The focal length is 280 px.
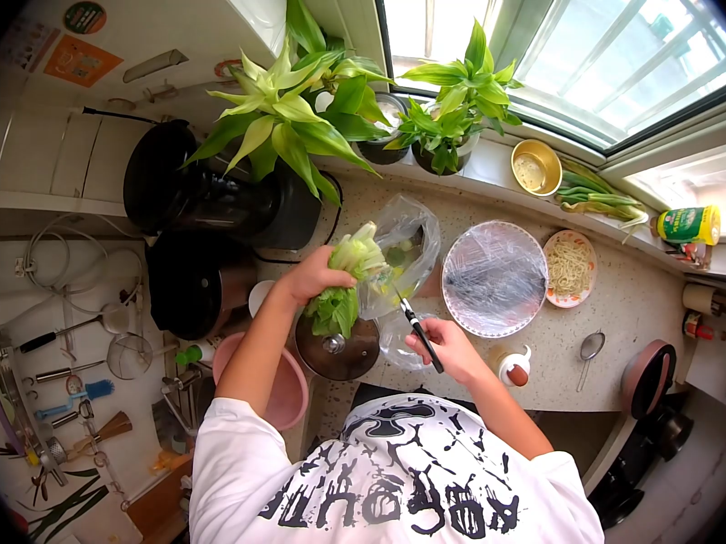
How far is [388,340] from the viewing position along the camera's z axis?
626 millimetres

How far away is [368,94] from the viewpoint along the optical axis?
293 mm

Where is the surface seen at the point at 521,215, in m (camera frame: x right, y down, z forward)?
(0.401, -0.140, 0.615)

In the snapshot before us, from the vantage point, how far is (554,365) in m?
0.635

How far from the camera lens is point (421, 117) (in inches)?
12.62

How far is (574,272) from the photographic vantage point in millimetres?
567

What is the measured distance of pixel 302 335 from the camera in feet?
2.225

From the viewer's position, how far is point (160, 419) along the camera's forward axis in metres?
0.725

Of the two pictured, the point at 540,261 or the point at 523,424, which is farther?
the point at 540,261

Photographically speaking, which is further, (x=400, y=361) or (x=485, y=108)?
(x=400, y=361)

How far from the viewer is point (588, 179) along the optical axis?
0.438 m

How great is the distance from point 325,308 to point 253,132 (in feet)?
0.835

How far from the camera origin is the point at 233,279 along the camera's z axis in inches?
24.70

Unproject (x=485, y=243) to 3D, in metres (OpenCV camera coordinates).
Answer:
(0.267, -0.062, 0.571)

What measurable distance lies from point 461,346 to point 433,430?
13.9 centimetres

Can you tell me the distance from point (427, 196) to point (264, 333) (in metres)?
0.507

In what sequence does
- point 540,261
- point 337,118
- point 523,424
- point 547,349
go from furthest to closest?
1. point 547,349
2. point 540,261
3. point 523,424
4. point 337,118

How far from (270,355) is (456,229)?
1.707 feet

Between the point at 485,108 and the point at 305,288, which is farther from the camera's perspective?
the point at 305,288

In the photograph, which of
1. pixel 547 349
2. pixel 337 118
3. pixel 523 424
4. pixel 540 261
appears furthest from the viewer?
pixel 547 349

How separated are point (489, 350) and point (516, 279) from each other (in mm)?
216

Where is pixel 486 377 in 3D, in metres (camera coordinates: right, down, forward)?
(0.182, 0.156, 0.365)

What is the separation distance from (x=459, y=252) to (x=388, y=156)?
0.827ft
